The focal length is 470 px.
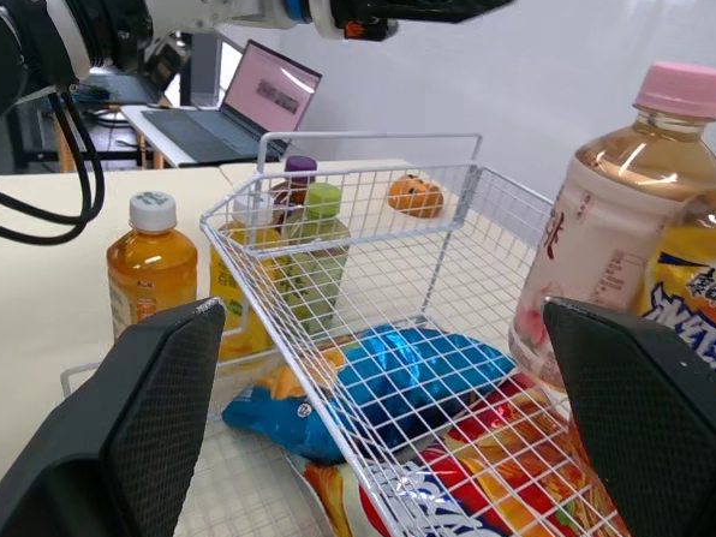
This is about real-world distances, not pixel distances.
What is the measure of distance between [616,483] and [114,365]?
8.2 cm

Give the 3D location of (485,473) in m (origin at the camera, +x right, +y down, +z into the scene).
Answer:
(0.076, 0.123, 0.278)

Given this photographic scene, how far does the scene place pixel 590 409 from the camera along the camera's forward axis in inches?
3.40

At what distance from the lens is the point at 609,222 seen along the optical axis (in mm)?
209

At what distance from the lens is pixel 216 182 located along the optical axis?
0.718 m

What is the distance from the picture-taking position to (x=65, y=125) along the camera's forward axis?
0.265m

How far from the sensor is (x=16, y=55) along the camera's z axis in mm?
218

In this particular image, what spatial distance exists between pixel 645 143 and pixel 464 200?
0.704ft

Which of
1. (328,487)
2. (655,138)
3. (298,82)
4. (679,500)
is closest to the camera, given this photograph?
(679,500)

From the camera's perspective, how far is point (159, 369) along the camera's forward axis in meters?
0.067

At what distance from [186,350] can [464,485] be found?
0.781 feet

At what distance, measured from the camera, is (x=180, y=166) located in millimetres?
944

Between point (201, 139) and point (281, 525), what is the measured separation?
90.2 centimetres

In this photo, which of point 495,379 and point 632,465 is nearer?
point 632,465

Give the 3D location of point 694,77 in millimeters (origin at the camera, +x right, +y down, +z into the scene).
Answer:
(132, -75, 183)

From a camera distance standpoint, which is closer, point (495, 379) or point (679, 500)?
point (679, 500)

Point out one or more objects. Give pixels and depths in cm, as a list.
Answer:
- laptop (270,93): 110.2 cm

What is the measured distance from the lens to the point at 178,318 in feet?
0.261
